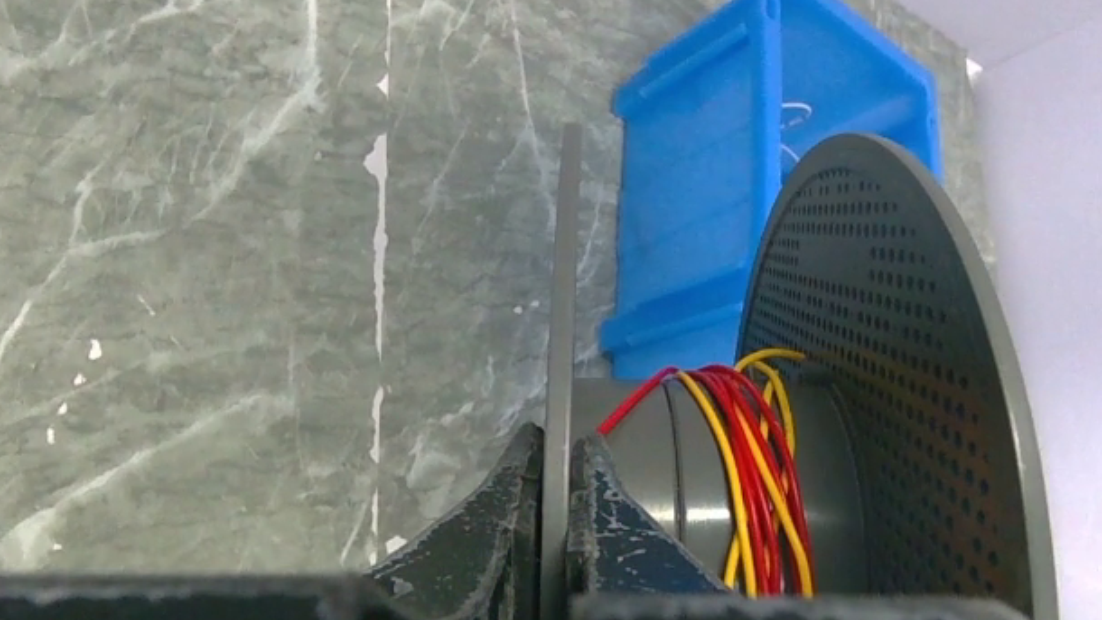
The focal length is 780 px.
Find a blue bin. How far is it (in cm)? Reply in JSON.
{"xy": [716, 156], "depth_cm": 36.4}
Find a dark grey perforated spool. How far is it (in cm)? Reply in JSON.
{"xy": [869, 288], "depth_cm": 15.1}
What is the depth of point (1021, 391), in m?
0.11
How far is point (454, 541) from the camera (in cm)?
9.0
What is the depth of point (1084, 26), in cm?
73.7
